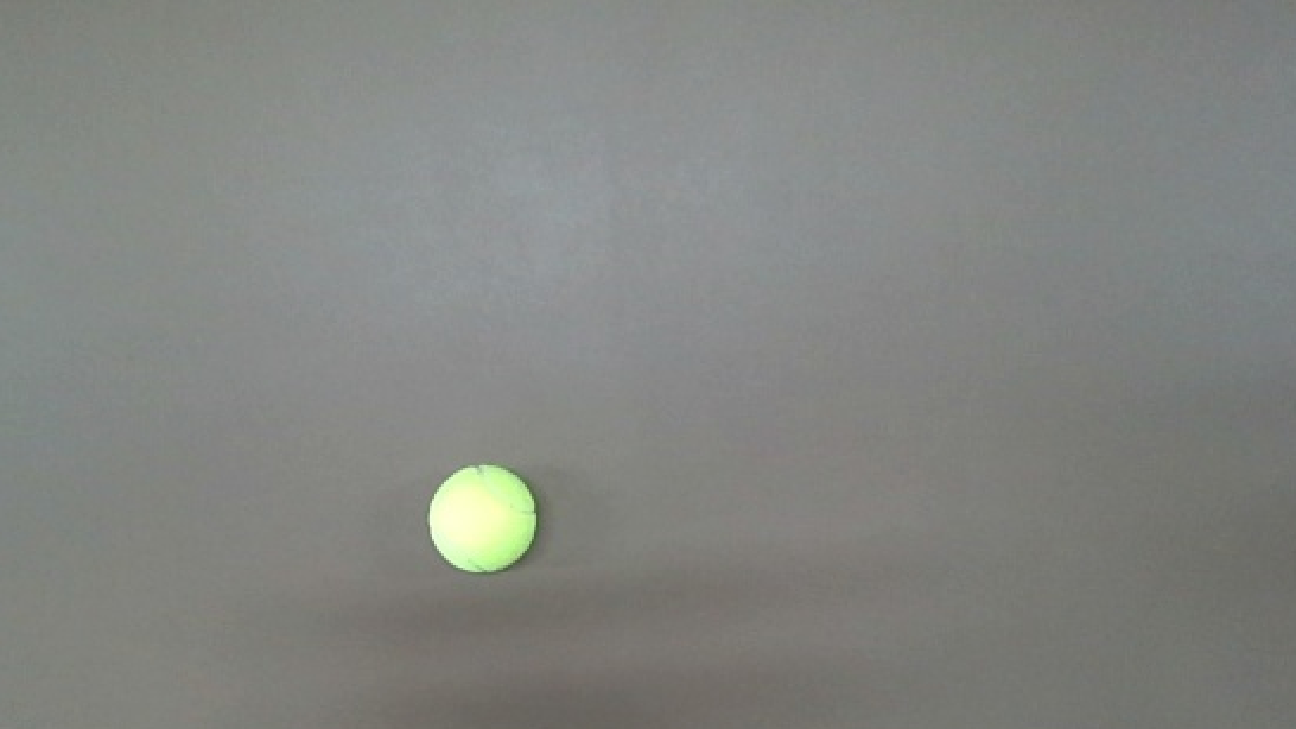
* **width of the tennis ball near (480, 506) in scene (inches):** 2.5
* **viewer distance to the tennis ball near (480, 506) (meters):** 0.552
